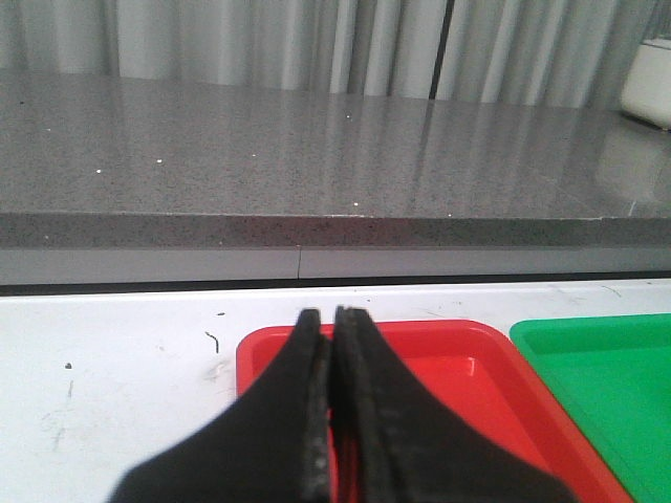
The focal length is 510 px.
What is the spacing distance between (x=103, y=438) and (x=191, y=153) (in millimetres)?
401

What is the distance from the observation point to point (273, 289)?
0.592 metres

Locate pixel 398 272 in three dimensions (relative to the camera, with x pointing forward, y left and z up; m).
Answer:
(0.634, -0.077, -0.055)

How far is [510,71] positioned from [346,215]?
0.853 meters

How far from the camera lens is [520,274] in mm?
677

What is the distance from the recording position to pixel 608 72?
1278 mm

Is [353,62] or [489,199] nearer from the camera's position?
[489,199]

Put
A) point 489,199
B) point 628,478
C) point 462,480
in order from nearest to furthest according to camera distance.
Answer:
point 462,480, point 628,478, point 489,199

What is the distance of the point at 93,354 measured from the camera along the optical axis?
468 millimetres

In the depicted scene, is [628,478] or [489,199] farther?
[489,199]

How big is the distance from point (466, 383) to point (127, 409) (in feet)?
0.974

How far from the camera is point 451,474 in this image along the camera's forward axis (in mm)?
61

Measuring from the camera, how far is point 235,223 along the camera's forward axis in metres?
0.545

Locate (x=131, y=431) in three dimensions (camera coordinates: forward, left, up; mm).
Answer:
(398, 157, -156)

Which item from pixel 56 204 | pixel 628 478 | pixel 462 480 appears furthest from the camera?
pixel 56 204

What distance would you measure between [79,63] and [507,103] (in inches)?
37.56

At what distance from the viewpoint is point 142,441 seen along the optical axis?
391 millimetres

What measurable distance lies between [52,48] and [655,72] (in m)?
1.262

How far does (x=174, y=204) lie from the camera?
54.6 cm

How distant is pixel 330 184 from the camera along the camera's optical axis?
64.6 centimetres

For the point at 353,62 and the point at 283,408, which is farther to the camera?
the point at 353,62

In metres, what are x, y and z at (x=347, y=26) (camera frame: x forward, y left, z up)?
(1.088, -0.023, 0.425)

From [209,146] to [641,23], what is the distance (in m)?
1.089
